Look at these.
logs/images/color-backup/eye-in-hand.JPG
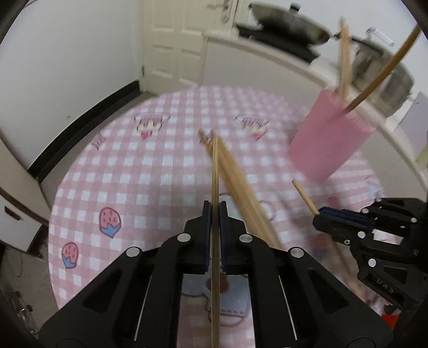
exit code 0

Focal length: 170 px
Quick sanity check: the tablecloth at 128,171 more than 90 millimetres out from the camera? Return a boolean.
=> True
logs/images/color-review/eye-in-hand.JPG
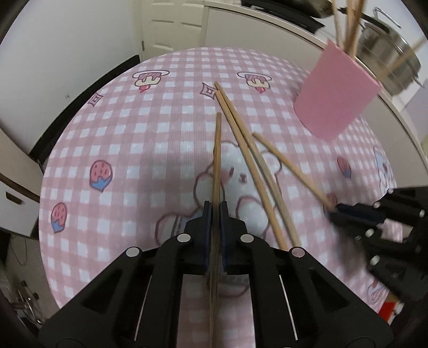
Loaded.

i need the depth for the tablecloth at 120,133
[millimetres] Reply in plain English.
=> It's 144 millimetres away.
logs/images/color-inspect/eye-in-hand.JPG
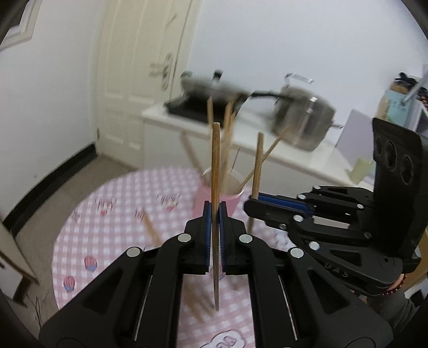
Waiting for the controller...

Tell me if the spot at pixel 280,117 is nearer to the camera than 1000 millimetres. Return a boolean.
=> True
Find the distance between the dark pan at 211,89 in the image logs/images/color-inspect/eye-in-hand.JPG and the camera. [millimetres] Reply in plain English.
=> 570 millimetres, roughly.
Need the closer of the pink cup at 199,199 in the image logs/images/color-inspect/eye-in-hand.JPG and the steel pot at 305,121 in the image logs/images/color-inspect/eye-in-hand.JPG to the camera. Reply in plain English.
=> The pink cup is the nearer one.
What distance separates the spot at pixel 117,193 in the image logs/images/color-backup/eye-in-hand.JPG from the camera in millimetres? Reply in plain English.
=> Close to 151 millimetres.
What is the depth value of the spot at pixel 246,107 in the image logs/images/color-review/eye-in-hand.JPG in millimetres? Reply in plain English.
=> 180 millimetres.
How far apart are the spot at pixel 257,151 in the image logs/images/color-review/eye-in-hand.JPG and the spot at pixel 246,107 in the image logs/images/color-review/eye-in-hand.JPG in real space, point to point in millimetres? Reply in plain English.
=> They're about 60 millimetres apart.
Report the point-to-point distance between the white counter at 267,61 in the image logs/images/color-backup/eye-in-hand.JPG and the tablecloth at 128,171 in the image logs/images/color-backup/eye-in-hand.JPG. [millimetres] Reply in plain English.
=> Straight line: 435 millimetres.
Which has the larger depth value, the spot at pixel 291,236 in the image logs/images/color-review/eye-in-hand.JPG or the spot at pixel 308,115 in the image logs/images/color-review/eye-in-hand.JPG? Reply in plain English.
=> The spot at pixel 308,115 in the image logs/images/color-review/eye-in-hand.JPG is the more distant one.
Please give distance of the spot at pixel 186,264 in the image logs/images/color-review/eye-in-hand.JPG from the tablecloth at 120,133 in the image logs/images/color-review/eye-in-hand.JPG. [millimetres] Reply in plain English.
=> Looks like 137 millimetres.
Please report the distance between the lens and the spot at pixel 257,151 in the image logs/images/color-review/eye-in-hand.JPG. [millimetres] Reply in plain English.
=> That's 152 millimetres.
